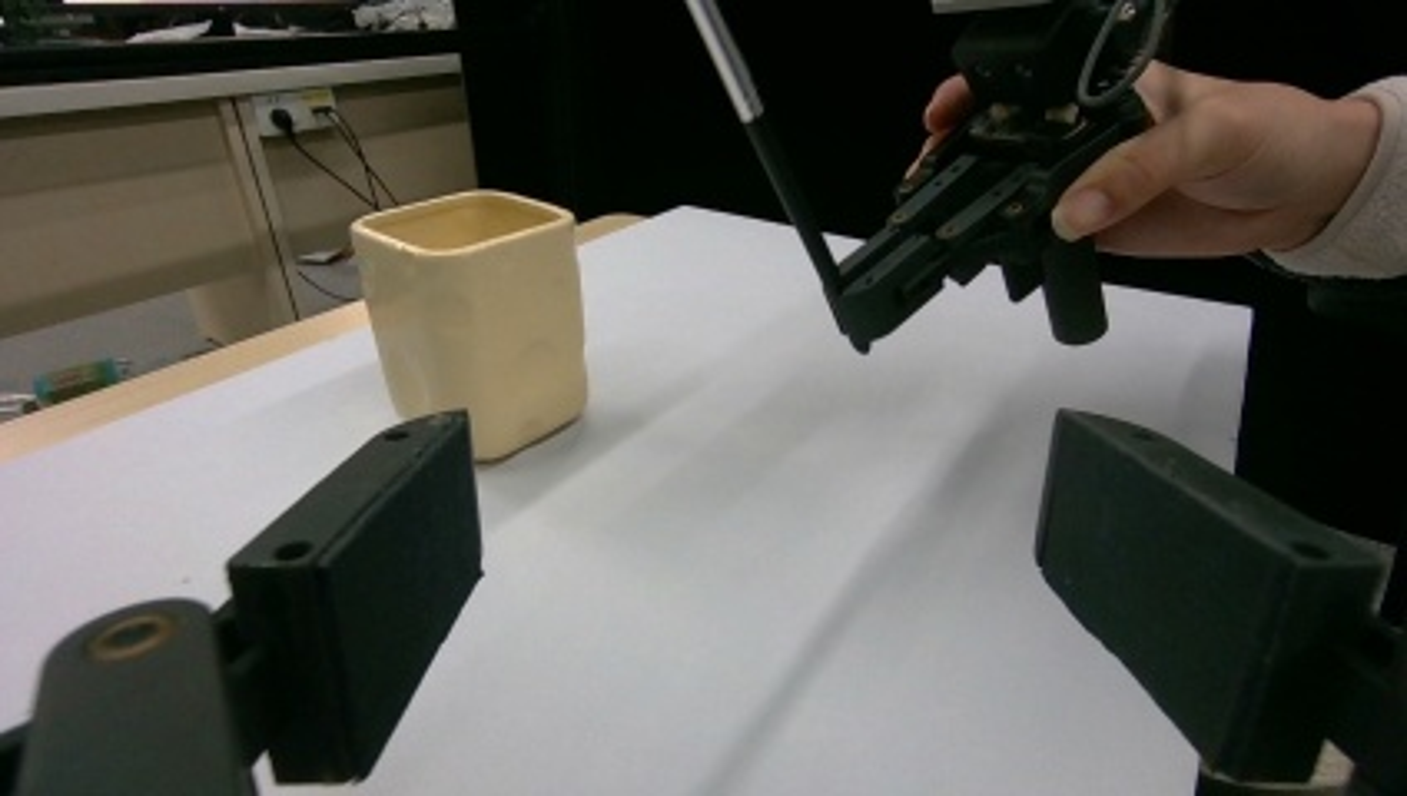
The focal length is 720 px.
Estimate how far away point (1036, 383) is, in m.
0.433
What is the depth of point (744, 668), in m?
0.251
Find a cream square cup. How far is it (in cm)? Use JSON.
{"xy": [476, 320], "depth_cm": 31.0}
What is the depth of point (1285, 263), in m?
0.306
